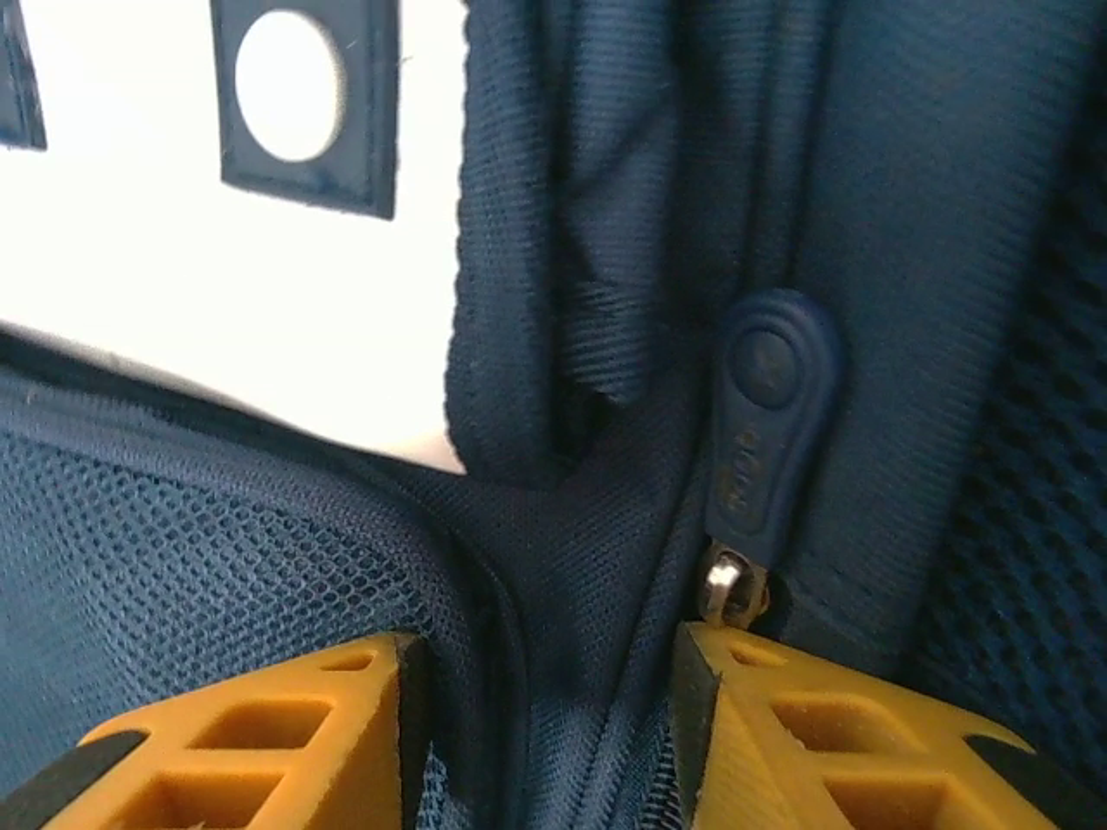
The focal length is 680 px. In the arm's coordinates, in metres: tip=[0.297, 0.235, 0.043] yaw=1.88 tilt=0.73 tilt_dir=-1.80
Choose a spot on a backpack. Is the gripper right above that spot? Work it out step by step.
Backpack: at (289, 535)
Spot straight below the gripper: (563, 669)
Offset right in the image ≈ -0.026 m
Offset up in the image ≈ 0.020 m
Image right, in the arm's axes = (cos(yaw), sin(yaw)) = (cos(1.88), sin(1.88)) = (-0.304, 0.953)
Image up, in the arm's axes = (-sin(yaw), cos(yaw)) = (-0.953, -0.304)
Move = offset right × image right + offset up × image up = -0.026 × (-0.304, 0.953) + 0.020 × (-0.953, -0.304) = (-0.011, -0.031) m
New position = tip + move = (0.297, 0.235) + (-0.011, -0.031) = (0.286, 0.204) m
Distance to move = √((-0.011)² + (-0.031)²) = 0.033 m
Lined up (within 0.02 m)? 0.033 ≥ 0.02, so no
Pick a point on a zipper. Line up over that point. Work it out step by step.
Zipper: at (758, 407)
Spot straight below the gripper: (563, 669)
Offset right in the image ≈ 0.027 m
Offset up in the image ≈ 0.038 m
Image right, in the arm's axes = (cos(yaw), sin(yaw)) = (cos(1.88), sin(1.88)) = (-0.304, 0.953)
Image up, in the arm's axes = (-sin(yaw), cos(yaw)) = (-0.953, -0.304)
Move = offset right × image right + offset up × image up = 0.027 × (-0.304, 0.953) + 0.038 × (-0.953, -0.304) = (-0.044, 0.014) m
New position = tip + move = (0.297, 0.235) + (-0.044, 0.014) = (0.253, 0.249) m
Distance to move = √((-0.044)² + 0.014²) = 0.046 m
Lined up to begin with (within 0.02 m)? 0.046 ≥ 0.02, so no
